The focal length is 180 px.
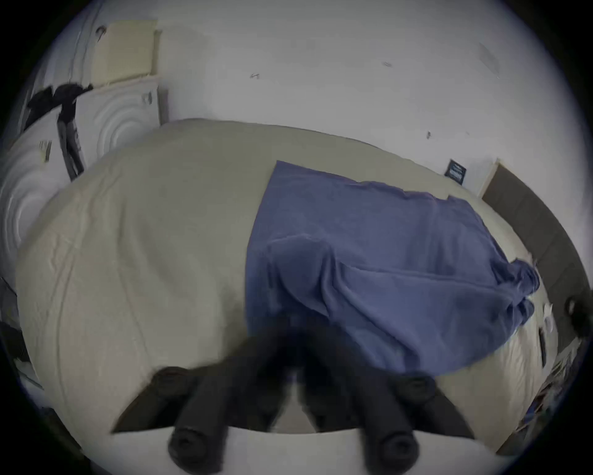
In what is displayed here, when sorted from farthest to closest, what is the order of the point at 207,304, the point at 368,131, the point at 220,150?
the point at 368,131 > the point at 220,150 > the point at 207,304

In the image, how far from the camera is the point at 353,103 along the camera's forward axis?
0.68m

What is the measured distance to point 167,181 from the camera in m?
0.25

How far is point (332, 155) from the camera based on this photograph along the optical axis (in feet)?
1.51

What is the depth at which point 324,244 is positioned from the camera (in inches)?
6.97

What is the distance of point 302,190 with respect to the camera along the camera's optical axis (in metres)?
0.27

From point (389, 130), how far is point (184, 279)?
1.04 m

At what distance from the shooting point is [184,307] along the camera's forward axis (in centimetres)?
12.5

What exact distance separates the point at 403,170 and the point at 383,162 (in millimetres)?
85

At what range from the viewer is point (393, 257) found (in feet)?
0.61

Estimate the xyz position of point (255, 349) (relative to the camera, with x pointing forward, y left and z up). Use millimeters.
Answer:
(69, 19, -52)

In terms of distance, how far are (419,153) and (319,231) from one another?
1.01m

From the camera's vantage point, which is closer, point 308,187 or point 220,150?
point 308,187

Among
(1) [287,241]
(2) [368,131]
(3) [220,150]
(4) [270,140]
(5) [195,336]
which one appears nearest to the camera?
(5) [195,336]

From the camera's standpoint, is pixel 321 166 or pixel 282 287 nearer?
pixel 282 287

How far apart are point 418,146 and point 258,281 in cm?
108.9

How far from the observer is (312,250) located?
17.2 cm

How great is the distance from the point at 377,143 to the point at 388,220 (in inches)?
31.26

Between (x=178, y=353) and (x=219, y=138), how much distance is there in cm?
56.4

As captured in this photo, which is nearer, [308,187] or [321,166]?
[308,187]

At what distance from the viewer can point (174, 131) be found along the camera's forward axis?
52.4 cm

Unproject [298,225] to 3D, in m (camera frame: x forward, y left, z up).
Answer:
(0.206, -0.001, 0.014)

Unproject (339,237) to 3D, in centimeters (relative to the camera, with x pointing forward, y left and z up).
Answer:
(19.7, -4.9, 0.1)
